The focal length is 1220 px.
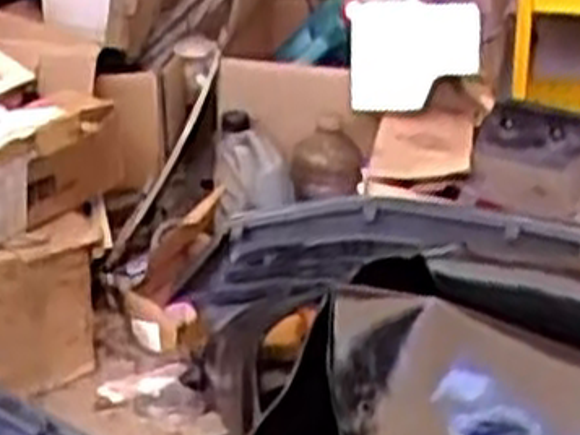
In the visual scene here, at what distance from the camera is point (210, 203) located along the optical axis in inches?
67.61

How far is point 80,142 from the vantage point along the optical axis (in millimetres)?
1596

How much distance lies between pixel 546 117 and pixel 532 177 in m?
0.10

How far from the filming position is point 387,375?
1.08 m

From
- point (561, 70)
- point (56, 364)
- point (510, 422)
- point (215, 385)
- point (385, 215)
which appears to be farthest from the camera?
point (561, 70)

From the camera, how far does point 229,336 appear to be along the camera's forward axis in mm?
1420

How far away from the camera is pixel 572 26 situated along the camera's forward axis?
1867 mm

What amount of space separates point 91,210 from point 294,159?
0.30 meters

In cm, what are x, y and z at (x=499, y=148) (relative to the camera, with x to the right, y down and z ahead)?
(26.2, -8.6, 151.9)

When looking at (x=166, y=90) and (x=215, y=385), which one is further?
(x=166, y=90)

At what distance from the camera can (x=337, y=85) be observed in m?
1.82

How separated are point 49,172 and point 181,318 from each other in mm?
289

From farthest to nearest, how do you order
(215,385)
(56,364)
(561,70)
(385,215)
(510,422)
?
(561,70)
(56,364)
(215,385)
(385,215)
(510,422)

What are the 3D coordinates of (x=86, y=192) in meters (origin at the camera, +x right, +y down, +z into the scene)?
(-0.279, -0.035, 1.688)

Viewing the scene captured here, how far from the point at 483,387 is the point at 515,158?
0.54 meters

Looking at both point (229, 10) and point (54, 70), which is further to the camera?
point (229, 10)

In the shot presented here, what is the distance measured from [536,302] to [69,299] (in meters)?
0.75

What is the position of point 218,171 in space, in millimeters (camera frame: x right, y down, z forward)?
(-108, -70, 1848)

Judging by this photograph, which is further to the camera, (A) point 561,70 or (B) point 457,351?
(A) point 561,70

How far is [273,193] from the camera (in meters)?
1.75

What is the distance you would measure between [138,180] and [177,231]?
155mm

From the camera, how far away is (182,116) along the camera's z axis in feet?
6.08

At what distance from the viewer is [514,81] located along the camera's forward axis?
5.902ft
